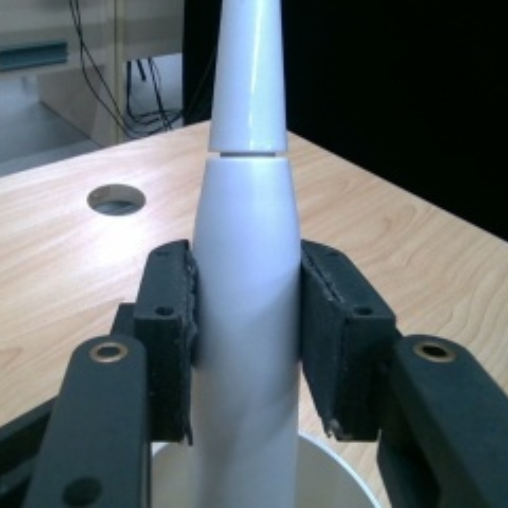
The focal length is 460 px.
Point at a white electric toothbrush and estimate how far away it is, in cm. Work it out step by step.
Position in the image: (246, 246)
Opposite edges: (193, 253), (299, 254)
Apparent size = √((299 - 193)² + (254 - 253)²) = 106 px
True size ≈ 2.2 cm
Depth = focal length · true size / apparent size = 460 · 2.2 / 106 = 9.5 cm
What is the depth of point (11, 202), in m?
0.379
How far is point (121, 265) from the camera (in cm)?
33.3
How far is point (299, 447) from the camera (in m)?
0.136
